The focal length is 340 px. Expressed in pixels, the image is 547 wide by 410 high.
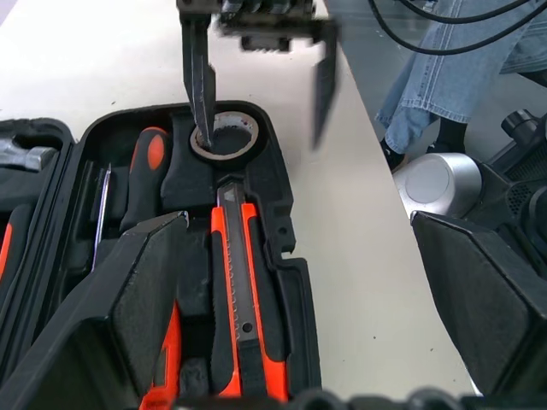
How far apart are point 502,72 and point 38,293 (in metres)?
1.05

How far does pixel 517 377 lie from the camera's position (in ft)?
0.20

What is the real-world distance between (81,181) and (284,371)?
0.584ft

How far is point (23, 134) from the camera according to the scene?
9.87 inches

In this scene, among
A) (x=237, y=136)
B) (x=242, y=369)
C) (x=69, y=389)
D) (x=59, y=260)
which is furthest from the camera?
(x=237, y=136)

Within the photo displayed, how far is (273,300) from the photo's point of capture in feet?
0.61

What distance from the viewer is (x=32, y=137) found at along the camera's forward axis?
0.25 meters

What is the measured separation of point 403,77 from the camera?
3.011 feet

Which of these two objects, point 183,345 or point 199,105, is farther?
point 199,105

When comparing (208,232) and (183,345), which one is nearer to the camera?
(183,345)

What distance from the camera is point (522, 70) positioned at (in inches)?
32.80

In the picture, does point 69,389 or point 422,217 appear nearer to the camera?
point 69,389

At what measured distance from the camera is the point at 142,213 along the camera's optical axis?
0.21 meters

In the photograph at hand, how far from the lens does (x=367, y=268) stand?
0.21 meters

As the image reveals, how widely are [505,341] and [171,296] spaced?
75 mm

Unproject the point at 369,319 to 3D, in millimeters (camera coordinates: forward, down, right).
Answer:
(197, 66, 55)

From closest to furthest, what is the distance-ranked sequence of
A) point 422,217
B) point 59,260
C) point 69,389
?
point 69,389, point 422,217, point 59,260

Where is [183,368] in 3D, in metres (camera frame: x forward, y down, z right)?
(0.167, 0.081, -0.046)

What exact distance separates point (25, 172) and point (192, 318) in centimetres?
16.0

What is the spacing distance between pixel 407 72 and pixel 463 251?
95.9 cm

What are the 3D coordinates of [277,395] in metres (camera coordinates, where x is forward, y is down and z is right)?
(0.157, 0.089, 0.001)

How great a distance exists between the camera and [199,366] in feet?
0.55

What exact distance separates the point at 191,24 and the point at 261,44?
4.1 centimetres
